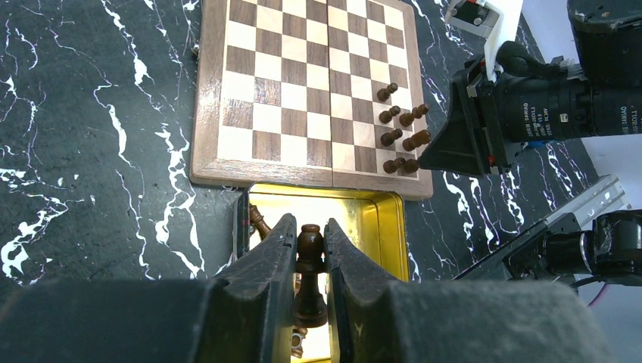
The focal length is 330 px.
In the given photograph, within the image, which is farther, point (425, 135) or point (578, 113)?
point (425, 135)

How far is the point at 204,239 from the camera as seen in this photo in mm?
311

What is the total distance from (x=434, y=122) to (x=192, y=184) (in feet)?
1.130

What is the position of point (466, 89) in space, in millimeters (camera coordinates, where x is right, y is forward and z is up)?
(122, 262, 77)

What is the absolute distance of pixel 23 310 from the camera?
0.032 metres

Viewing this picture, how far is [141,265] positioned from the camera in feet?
0.936

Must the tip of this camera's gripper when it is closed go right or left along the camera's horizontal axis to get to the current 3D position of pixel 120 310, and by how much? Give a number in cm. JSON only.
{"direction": "left", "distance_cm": 1.7}

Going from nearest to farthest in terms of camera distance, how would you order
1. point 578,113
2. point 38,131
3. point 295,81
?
1. point 578,113
2. point 38,131
3. point 295,81

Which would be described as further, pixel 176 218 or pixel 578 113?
pixel 176 218

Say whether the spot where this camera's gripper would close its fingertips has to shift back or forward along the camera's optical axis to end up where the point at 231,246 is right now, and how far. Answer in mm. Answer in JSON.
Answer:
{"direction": "forward", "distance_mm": 170}

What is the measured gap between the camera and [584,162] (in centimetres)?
62.1

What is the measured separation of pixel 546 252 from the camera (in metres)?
0.487

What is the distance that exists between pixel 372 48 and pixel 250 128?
0.684ft

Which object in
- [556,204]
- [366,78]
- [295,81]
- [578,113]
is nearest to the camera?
[578,113]

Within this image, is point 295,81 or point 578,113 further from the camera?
point 295,81

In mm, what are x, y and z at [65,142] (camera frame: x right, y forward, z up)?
(-218, 282, 37)

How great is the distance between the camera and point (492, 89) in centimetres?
25.3

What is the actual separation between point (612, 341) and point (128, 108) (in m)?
0.775

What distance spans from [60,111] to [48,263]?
131 mm

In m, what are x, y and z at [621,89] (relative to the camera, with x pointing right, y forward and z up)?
(0.201, 0.212, 0.062)

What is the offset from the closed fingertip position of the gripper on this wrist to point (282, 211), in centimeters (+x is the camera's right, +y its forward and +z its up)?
(-3.2, 19.6, -1.0)

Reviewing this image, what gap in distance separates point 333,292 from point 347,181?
0.283 m

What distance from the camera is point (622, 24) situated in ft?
0.569

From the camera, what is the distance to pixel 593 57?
199 mm

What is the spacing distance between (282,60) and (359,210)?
0.191 meters

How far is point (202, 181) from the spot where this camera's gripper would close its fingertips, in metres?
0.191

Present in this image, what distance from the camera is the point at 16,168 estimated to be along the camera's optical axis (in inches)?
10.40
